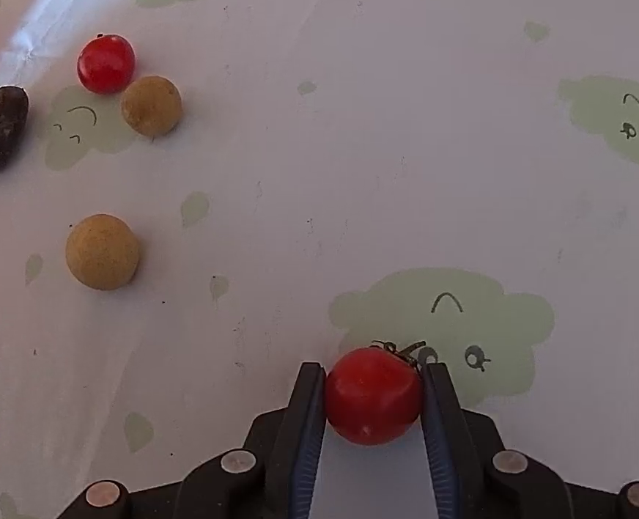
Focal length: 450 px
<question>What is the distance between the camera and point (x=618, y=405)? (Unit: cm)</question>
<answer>Roughly 11.2 centimeters</answer>
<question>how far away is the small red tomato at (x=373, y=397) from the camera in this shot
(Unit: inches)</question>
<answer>Roughly 4.2 inches</answer>
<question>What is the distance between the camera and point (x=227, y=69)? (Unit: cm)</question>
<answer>Roughly 17.5 centimeters</answer>
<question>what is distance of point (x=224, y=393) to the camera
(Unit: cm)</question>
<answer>Roughly 13.3 centimeters</answer>
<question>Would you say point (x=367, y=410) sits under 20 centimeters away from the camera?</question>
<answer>Yes</answer>
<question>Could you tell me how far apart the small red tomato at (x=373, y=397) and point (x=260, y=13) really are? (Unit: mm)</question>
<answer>Roughly 169 millimeters</answer>
